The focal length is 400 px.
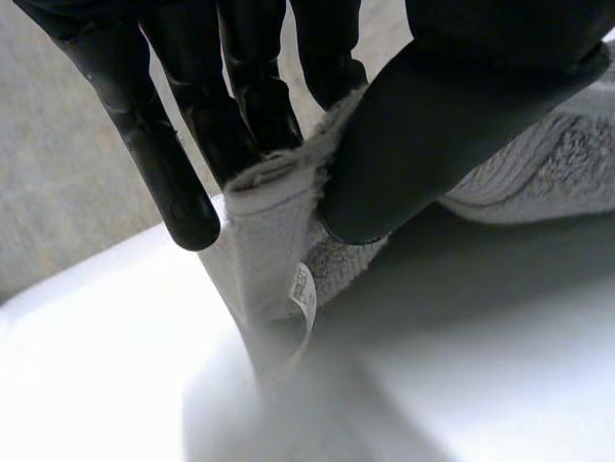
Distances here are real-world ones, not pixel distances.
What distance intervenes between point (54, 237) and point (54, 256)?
3.0 centimetres

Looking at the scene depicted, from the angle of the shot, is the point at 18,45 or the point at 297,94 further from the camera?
the point at 297,94

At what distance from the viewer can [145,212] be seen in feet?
2.173

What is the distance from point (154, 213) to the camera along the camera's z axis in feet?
2.184

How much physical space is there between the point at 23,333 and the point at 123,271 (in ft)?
0.427

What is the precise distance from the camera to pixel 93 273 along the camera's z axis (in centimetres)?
57.3

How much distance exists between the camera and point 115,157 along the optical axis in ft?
2.062

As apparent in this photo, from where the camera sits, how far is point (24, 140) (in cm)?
58.0

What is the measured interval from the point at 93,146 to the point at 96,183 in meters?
0.056

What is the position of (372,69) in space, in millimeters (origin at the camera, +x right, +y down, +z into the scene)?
(121, -301, 751)

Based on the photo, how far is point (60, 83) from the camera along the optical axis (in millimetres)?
579

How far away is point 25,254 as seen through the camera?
614 mm

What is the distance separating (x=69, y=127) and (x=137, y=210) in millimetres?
155

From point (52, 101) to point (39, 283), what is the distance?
0.906 feet

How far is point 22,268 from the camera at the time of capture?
24.27 inches

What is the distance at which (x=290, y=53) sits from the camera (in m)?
0.689

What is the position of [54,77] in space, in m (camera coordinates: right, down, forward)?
(-0.361, -0.219, 0.575)

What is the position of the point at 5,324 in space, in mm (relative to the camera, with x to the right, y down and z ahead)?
(-392, 122, 518)

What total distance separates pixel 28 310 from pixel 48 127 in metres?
0.263
